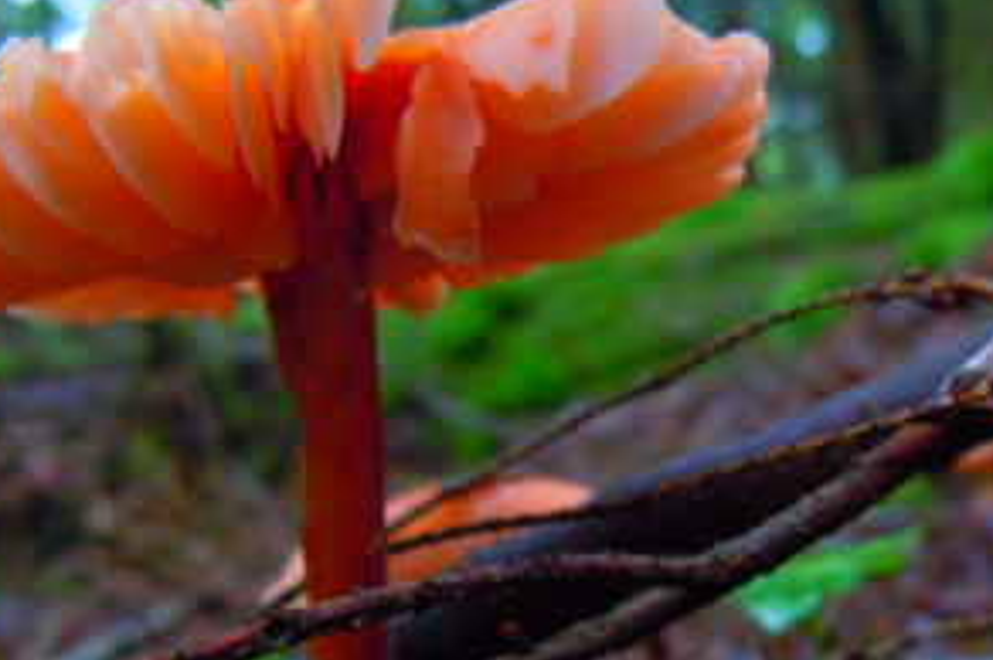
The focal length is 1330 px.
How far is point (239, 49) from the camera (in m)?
0.09
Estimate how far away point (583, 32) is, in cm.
9.0
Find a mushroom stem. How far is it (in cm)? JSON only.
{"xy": [331, 420], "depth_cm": 10.7}
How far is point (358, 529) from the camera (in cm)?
10.7
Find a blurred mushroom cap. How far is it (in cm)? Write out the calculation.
Position in the image: (453, 518)
Edge pixels: (266, 586), (590, 488)
Span in pixels = √((590 - 266)² + (586 - 488)²) = 338 px
Physical span ≈ 3.6 cm
Distance from the camera = focal length × physical span / span in pixels = 1330 × 3.6 / 338 = 14.2 cm
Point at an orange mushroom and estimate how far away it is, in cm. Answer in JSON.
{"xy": [280, 178], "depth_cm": 9.9}
